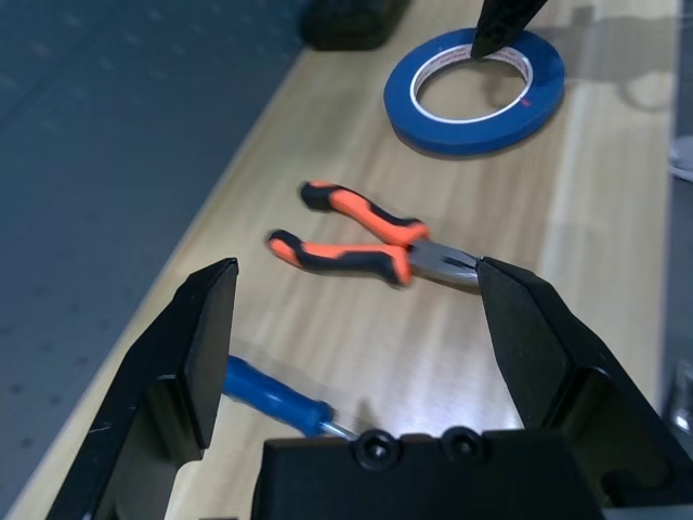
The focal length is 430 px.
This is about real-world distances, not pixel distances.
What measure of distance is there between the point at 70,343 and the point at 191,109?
178 mm

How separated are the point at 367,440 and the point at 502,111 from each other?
29.0 cm

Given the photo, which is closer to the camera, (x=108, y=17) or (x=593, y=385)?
(x=593, y=385)

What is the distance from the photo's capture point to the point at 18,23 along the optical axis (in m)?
0.210

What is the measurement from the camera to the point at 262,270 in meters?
0.296

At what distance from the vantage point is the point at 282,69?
0.402 m

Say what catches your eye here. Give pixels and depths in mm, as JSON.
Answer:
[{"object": "small screwdriver", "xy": [271, 392], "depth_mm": 225}]

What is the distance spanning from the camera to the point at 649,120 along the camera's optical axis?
0.903ft

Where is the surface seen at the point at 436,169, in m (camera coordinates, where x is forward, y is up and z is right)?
(0.303, 0.066, 0.064)

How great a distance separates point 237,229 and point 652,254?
0.265 m

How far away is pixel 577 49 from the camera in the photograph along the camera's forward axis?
0.326 meters

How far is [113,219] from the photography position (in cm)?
26.7

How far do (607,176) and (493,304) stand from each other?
20.0cm

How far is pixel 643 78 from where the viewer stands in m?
0.294

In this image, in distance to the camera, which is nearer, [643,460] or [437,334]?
[643,460]

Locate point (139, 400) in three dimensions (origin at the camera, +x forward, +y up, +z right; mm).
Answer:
(73, -24, -36)

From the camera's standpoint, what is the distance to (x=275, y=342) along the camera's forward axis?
0.263m

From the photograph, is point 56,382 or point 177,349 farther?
point 56,382
